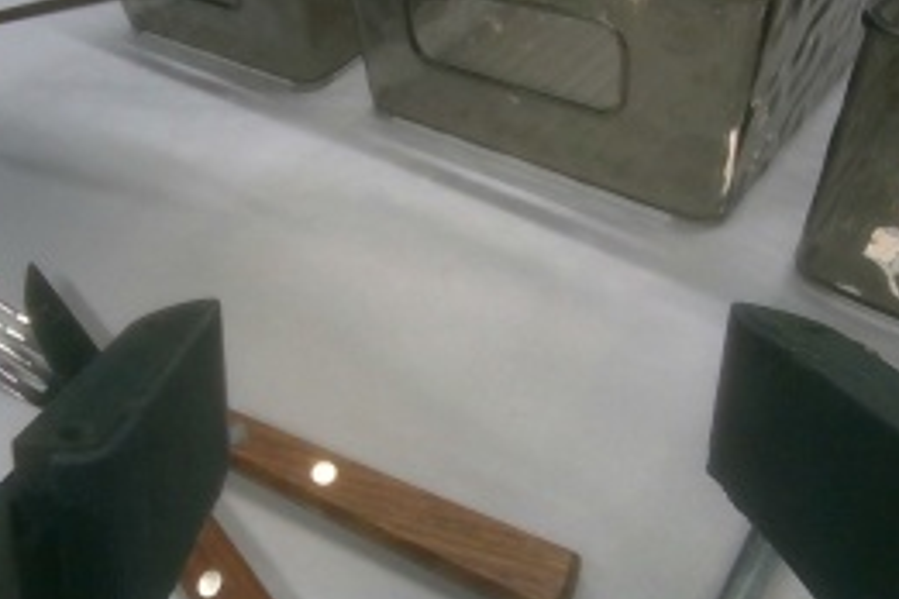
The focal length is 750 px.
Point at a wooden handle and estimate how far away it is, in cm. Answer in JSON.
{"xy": [470, 545], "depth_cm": 16.3}
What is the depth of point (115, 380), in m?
0.07
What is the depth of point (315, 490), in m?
0.18
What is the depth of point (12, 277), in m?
0.27
